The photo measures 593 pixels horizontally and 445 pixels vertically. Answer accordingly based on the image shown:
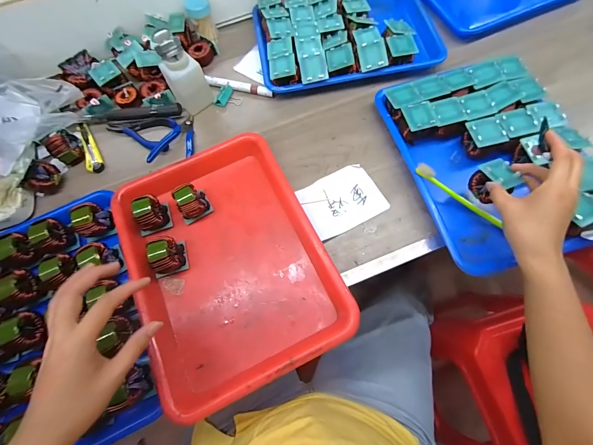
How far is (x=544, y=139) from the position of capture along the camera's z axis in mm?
321

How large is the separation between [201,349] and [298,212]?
0.739 ft

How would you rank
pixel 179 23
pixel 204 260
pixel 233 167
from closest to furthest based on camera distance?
pixel 204 260 < pixel 233 167 < pixel 179 23

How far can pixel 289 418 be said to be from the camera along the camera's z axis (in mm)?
381

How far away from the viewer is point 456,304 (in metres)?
1.009

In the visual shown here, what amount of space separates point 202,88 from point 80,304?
392 millimetres

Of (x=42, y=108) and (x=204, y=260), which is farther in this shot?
(x=42, y=108)

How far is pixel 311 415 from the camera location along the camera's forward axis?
380mm

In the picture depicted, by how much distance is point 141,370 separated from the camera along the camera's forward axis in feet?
1.128

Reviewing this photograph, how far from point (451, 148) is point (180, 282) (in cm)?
47.3

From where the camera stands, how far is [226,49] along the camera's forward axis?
1.930 ft

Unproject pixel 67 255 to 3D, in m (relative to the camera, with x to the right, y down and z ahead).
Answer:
(-0.328, 0.048, 0.400)

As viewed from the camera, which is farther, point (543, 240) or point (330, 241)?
point (330, 241)

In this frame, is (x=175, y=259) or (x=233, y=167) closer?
(x=175, y=259)

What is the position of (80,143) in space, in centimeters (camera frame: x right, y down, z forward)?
(-38.5, -14.1, 49.7)

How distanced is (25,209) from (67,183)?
7.2 centimetres

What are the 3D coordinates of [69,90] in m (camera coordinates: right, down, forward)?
(-0.403, -0.234, 0.496)

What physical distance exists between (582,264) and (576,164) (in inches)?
40.81

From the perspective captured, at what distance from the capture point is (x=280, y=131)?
0.483 m

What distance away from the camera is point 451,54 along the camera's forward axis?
1.833 ft

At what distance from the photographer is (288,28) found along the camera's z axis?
1.706 ft

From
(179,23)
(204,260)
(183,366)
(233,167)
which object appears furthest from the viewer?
(179,23)

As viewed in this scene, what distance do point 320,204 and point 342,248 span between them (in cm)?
7.8
